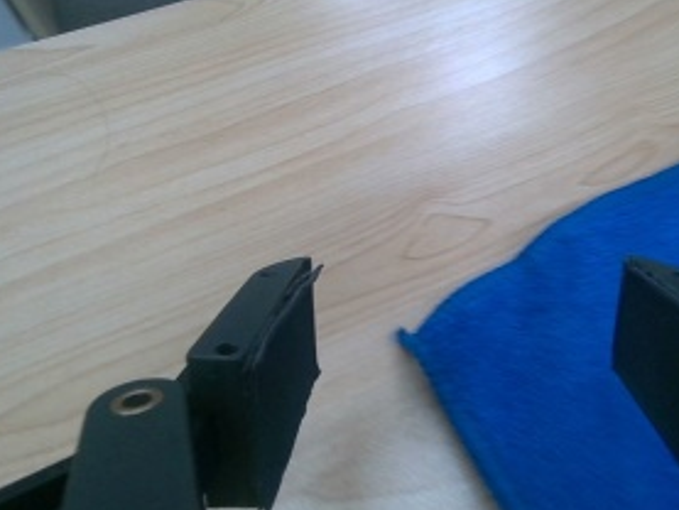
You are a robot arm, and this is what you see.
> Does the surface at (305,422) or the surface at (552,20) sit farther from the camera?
surface at (552,20)
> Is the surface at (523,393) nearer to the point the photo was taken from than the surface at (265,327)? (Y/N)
N
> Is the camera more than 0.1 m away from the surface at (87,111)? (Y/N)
Y
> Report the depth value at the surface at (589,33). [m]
0.226
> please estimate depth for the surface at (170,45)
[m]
0.250
